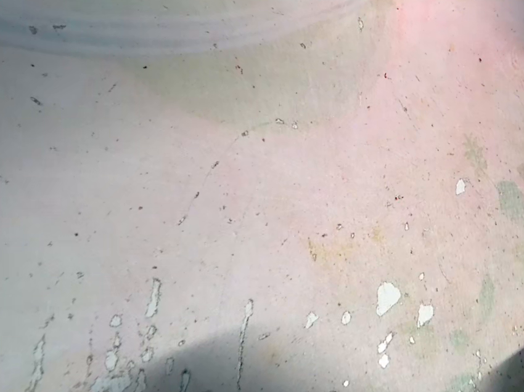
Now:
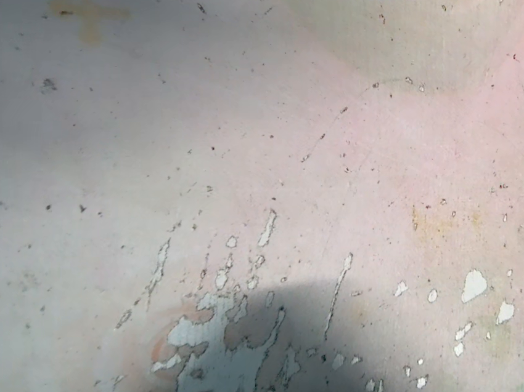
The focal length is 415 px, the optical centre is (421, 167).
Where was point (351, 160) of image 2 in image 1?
[232, 211]
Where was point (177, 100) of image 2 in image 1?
[25, 196]
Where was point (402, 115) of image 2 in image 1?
[279, 155]
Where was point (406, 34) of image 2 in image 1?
[268, 78]
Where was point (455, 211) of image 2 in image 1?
[353, 232]
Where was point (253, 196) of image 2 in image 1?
[131, 271]
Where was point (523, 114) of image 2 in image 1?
[406, 126]
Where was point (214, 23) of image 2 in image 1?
[53, 112]
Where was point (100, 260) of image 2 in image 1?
out of view
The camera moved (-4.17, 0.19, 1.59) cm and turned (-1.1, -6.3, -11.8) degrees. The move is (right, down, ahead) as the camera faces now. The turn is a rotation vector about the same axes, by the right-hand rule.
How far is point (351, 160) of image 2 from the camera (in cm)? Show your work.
In image 1: (232, 211)
Lens distortion: small
Without the rotation = (232, 211) rotated by (1.1, 6.3, 11.8) degrees = (281, 168)
Disparity in x = 281 - 351 = -70 px
Pixels from centre = 281 - 421 = -140 px
Depth = (focal length * move right - pixels from centre * move ahead) / disparity = (415 * (-4.17) - (-140) * 1.59) / (-70) = (-1730.55 - (-222.6)) / (-70) = -1507.95 / (-70) = 21.5 cm
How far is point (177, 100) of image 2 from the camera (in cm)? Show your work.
In image 1: (25, 196)
Lens distortion: small
Without the rotation = (25, 196) rotated by (1.1, 6.3, 11.8) degrees = (107, 116)
Disparity in x = 107 - 177 = -70 px
Pixels from centre = 107 - 421 = -314 px
Depth = (focal length * move right - pixels from centre * move ahead) / disparity = (415 * (-4.17) - (-314) * 1.59) / (-70) = (-1730.55 - (-499.26)) / (-70) = -1231.29 / (-70) = 17.6 cm
